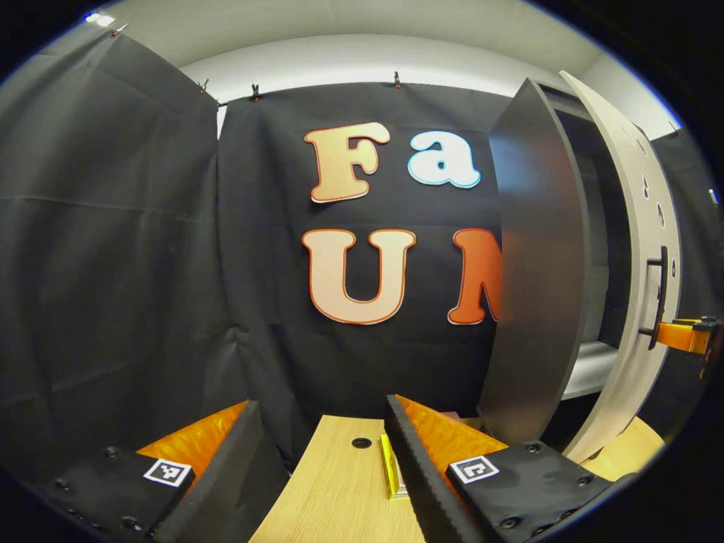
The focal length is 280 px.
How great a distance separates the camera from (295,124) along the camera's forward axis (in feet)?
2.68

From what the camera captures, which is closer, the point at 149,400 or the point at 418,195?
the point at 149,400

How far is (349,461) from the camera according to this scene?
508mm

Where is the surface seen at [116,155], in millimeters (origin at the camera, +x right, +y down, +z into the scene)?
(-507, -300, 344)

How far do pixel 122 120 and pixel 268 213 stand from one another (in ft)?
1.81

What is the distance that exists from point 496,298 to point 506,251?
0.628ft

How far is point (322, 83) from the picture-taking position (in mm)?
871

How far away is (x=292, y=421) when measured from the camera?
2.614 ft

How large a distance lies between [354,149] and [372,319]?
0.61m

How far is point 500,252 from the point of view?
2.357 feet

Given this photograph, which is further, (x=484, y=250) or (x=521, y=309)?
(x=484, y=250)

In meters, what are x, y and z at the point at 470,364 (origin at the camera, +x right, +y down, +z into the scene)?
(0.338, 0.311, 0.731)

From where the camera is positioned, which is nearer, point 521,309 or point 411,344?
point 521,309

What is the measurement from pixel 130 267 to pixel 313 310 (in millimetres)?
523

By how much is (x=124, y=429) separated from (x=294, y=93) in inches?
52.21

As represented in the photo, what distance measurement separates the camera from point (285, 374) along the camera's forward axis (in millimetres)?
789

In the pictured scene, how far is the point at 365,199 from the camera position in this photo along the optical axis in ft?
2.56

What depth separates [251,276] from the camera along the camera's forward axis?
0.76m

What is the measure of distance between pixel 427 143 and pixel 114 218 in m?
0.90

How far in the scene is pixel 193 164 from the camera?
63.0 cm

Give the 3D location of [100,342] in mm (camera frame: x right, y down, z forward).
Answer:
(-475, 148, 304)
